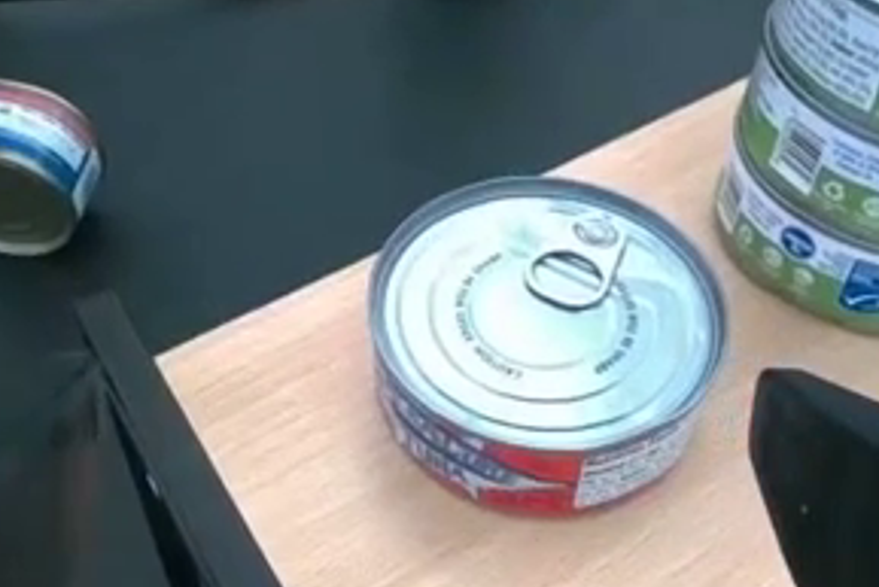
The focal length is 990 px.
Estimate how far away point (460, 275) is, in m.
0.250
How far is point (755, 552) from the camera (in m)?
0.225
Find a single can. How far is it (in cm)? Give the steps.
Location: (548, 339)
Opposite edges: (372, 346), (722, 346)
Size in pixels = 722 - 372 = 350 px
Physical size ~ 8.2 cm
Depth = focal length * physical size / size in pixels = 990 * 8.2 / 350 = 23.2 cm
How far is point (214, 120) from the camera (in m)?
0.571
